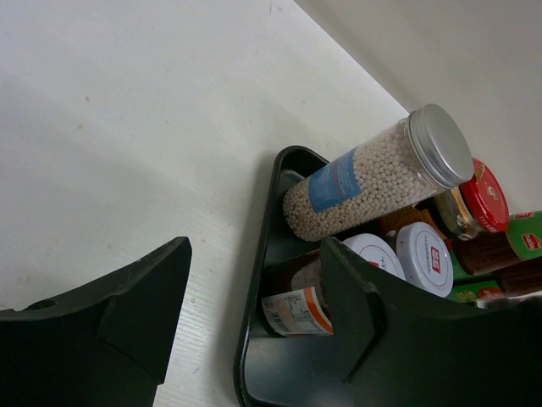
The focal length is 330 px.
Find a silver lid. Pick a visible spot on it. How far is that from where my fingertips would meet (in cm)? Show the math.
Where the fingertips would meet: at (254, 245), depth ≈ 14.9 cm
Silver lid: at (441, 147), depth ≈ 20.5 cm
Ahead = object depth - fingertip depth = 20.5 - 14.9 = 5.6 cm
Right of the fingertips ≈ 11.5 cm
Down from the fingertips ≈ -5.4 cm
Total distance = √(ahead² + right² + down²) = √(5.6² + 11.5² + (-5.4)²) = 13.9 cm
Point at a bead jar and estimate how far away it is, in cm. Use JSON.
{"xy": [418, 158], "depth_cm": 20.8}
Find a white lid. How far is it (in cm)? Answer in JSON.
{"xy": [369, 246], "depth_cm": 21.6}
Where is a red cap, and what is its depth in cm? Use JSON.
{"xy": [483, 194], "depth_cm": 25.9}
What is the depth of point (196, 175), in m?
0.272
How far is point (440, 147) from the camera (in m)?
0.204
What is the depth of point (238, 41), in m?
0.362
